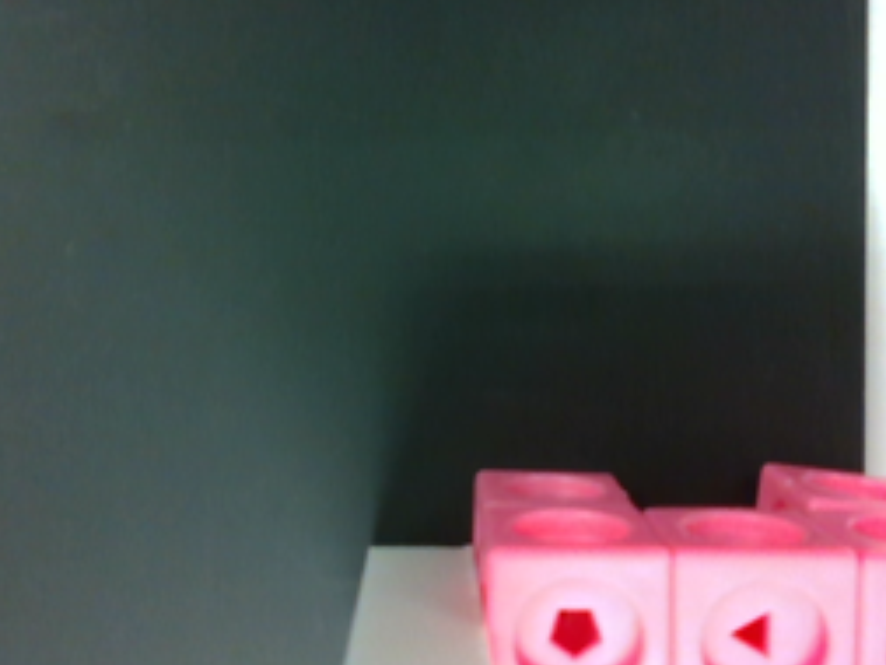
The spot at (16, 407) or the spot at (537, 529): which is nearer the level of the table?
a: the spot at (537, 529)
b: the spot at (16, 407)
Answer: b
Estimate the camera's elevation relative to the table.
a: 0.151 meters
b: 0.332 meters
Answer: a
